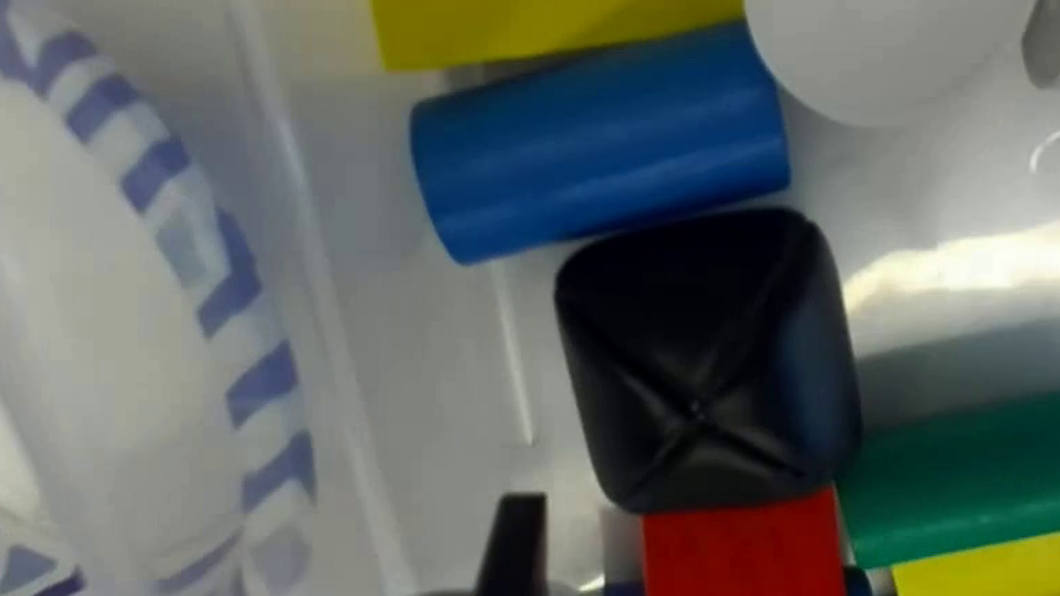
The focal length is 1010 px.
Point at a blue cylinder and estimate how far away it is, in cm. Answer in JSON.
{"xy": [602, 141], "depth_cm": 16.3}
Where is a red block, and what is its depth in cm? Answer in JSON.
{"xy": [742, 566], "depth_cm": 20.7}
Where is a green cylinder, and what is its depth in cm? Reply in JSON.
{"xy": [1004, 469], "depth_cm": 20.4}
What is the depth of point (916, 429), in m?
0.21
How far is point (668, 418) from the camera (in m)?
0.17
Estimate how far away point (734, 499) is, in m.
0.18
